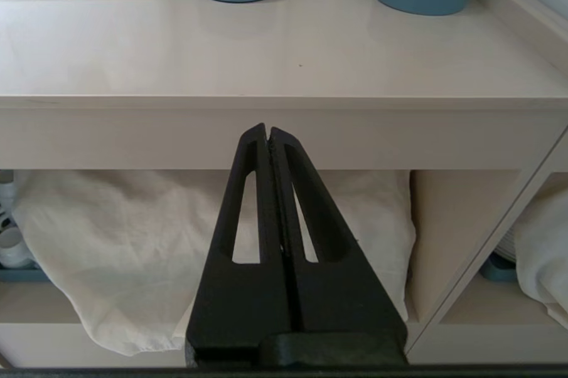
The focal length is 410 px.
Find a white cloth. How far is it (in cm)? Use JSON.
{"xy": [116, 225], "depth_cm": 70.2}
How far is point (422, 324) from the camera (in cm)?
72.4
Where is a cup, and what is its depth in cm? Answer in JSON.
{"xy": [13, 254], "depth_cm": 74.7}
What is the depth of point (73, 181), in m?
0.712
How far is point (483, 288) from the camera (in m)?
0.772
